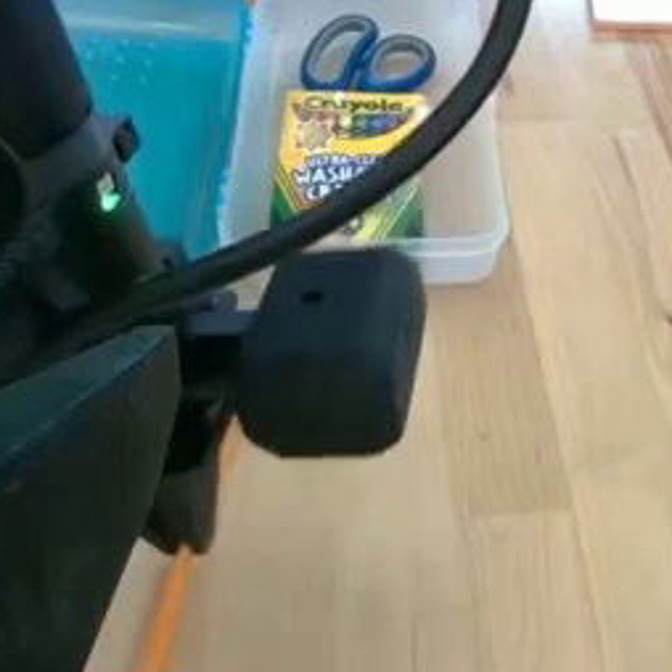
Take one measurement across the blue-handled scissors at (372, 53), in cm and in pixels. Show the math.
True size ≈ 7.7 cm
Endpoints: (308, 50), (435, 57)
Apparent size = √((435 - 308)² + (57 - 50)²) = 127 px
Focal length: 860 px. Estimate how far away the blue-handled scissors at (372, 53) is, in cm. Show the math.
Distance from the camera = focal length × true size / apparent size = 860 × 7.7 / 127 = 52.1 cm
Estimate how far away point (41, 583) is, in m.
0.077
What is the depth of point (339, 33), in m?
0.534
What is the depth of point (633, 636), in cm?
30.6
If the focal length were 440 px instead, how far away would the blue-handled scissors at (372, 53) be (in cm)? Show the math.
Distance from the camera = focal length × true size / apparent size = 440 × 7.7 / 127 = 26.7 cm
